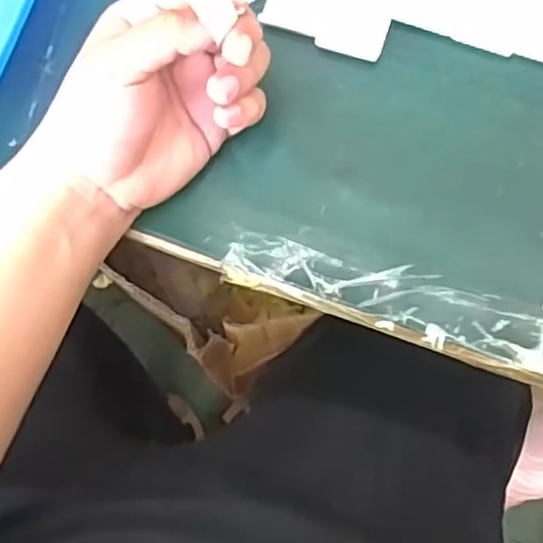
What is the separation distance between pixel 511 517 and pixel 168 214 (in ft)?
2.81

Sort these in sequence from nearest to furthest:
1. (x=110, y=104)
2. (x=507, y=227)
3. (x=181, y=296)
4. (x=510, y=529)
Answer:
1. (x=110, y=104)
2. (x=507, y=227)
3. (x=181, y=296)
4. (x=510, y=529)

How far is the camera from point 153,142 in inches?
14.47

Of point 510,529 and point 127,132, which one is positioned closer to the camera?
point 127,132

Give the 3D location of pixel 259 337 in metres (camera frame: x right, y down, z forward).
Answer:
(-0.009, 0.058, 0.594)

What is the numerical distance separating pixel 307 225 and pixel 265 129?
6.4 cm

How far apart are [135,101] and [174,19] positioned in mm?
44

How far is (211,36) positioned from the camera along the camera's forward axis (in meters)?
0.33

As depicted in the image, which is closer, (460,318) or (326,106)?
(460,318)

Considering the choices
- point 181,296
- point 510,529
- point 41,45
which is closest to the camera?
point 41,45

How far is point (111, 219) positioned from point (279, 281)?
9.7 centimetres

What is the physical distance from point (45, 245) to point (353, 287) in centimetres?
16.4

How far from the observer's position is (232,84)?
0.34 m

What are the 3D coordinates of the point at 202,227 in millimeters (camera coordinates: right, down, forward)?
(-39, -26, 395)

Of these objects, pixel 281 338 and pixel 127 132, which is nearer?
pixel 127 132

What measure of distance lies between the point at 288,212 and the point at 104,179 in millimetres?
104

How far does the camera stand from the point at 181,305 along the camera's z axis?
2.778 feet

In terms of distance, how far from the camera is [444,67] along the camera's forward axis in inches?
15.92

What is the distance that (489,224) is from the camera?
38.3cm

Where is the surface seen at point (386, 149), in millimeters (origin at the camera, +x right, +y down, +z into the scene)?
(69, -73, 398)

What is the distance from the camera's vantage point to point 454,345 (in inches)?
14.40

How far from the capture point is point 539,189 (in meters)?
0.38

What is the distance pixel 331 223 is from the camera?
39.3 centimetres
